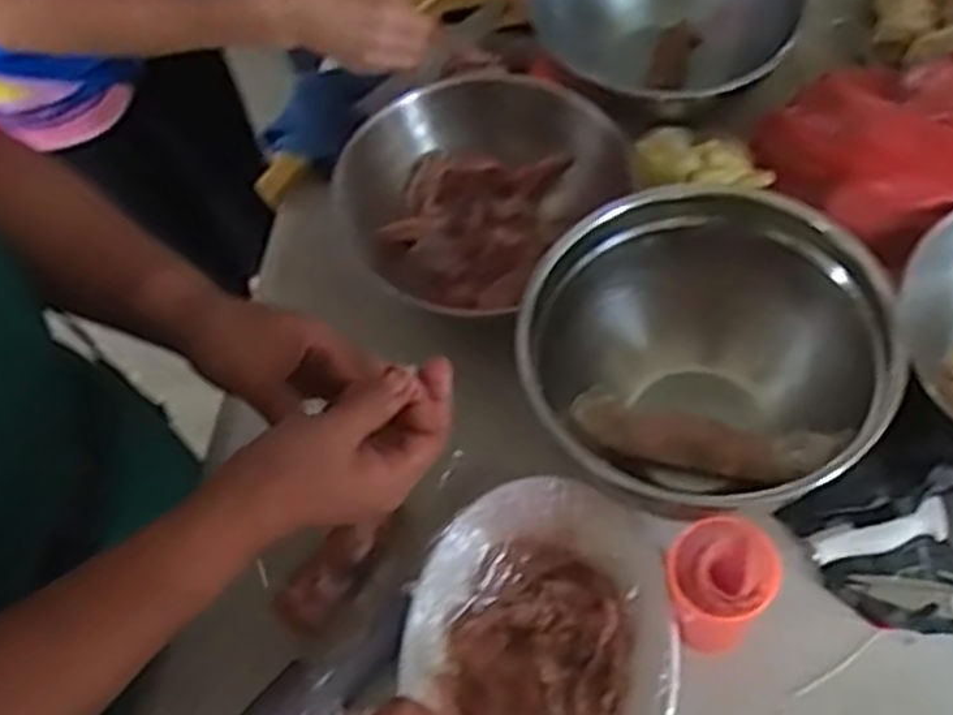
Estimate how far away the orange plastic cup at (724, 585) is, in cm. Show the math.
Edge pixels: (724, 515), (724, 653)
True span ~ 9.3 cm
Span in the image = 653 - 515 = 138 px
Focal length ~ 940 px
Distance from the camera = focal length * true span / span in the image = 940 * 9.3 / 138 = 63.3 cm
